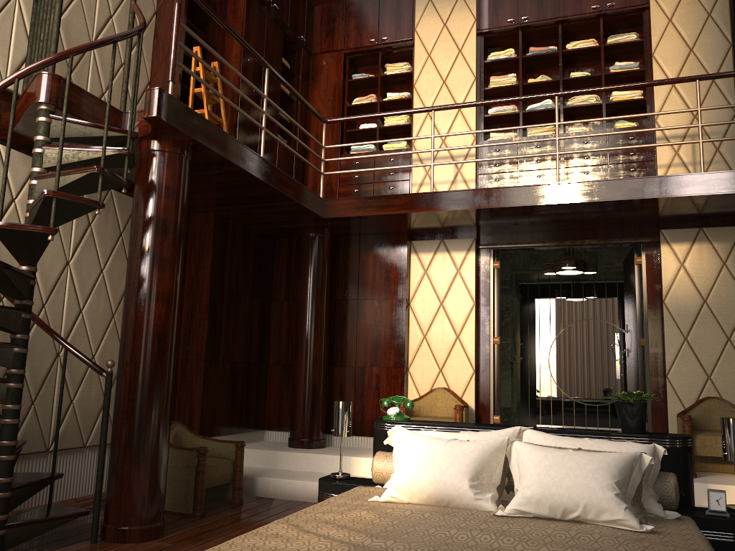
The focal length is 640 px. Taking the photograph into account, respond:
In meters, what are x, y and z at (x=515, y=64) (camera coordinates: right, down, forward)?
(1.41, -2.01, 6.07)

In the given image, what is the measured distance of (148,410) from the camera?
3.42 metres

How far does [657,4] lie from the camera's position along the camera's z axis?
5.45 metres

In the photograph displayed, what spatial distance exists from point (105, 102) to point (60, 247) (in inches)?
40.8

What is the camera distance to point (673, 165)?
5.19 meters

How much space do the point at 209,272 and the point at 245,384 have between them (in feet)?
3.62

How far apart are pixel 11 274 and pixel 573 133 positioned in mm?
4539

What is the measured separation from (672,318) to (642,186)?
45.9 inches

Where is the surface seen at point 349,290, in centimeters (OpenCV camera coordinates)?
(-17, 14, 588)

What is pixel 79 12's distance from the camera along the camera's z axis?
4236 mm

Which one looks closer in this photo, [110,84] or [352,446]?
[110,84]

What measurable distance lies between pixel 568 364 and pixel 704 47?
3424 millimetres

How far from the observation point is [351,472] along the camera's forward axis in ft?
16.2

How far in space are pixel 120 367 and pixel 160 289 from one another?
48 centimetres

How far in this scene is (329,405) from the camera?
5.77 m

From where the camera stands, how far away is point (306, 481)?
14.9ft

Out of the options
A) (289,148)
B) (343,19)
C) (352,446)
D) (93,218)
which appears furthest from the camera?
(343,19)

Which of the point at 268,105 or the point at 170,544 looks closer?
the point at 170,544

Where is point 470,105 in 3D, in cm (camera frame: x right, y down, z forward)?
(83, -137, 512)

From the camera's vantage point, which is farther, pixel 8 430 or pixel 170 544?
pixel 170 544

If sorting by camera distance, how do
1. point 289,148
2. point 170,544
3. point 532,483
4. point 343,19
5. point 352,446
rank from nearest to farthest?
point 532,483 → point 170,544 → point 289,148 → point 352,446 → point 343,19

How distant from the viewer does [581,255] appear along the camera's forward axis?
6.87 meters

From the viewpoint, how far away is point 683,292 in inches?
198
